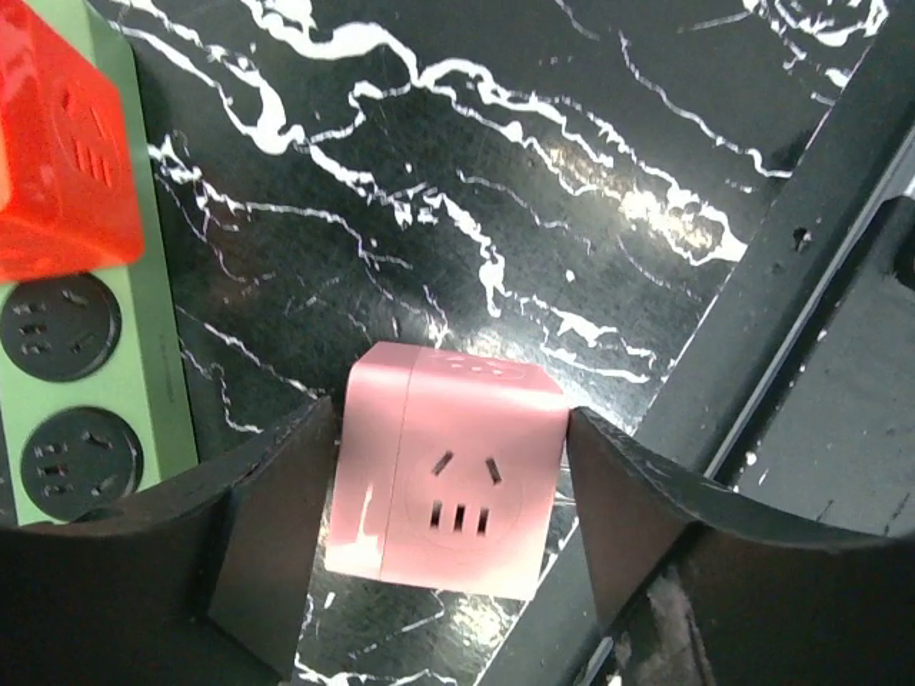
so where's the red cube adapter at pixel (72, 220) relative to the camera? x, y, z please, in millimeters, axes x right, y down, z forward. (-98, -32, 139)
